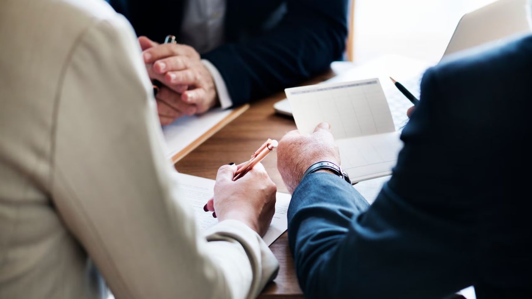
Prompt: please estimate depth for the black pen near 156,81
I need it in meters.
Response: 1.371m

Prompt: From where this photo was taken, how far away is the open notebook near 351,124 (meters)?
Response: 1.213m

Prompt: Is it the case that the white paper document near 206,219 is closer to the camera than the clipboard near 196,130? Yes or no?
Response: yes

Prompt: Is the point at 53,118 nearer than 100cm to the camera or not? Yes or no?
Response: yes

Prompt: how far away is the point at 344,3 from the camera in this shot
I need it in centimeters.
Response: 157.9cm

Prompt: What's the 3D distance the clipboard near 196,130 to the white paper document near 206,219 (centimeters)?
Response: 32.1cm

